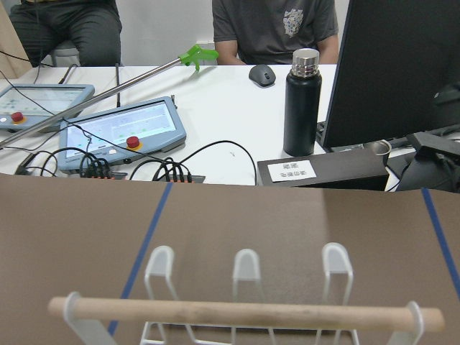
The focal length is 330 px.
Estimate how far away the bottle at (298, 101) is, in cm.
65.0
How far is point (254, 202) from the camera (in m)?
0.51
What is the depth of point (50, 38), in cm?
145.8
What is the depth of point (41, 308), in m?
0.41
